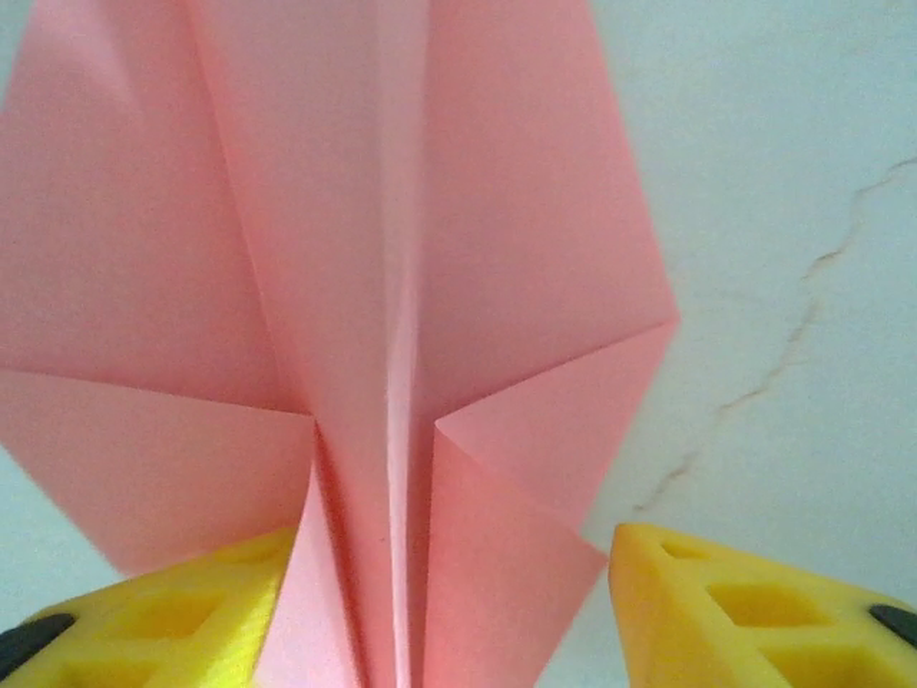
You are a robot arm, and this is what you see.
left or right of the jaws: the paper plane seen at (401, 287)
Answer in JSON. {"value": "left"}
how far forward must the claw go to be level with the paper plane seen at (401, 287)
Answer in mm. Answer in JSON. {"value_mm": 38}
